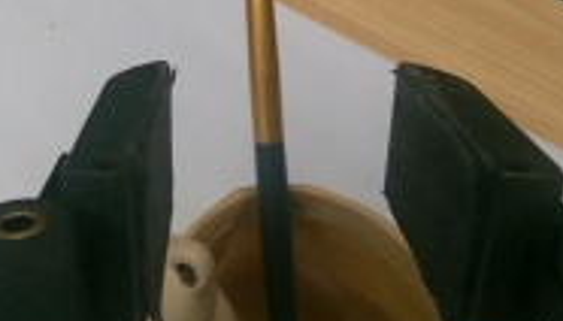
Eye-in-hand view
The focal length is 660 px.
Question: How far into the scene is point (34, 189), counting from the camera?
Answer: It's roughly 25.8 centimeters from the lens.

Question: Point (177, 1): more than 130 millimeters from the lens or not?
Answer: yes

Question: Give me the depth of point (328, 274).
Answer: The camera is 19.5 centimeters from point (328, 274).

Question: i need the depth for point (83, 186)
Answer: It's roughly 7.3 centimeters from the lens.

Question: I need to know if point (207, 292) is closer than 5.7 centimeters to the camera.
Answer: no

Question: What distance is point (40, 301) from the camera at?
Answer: Maybe 5.9 centimeters.

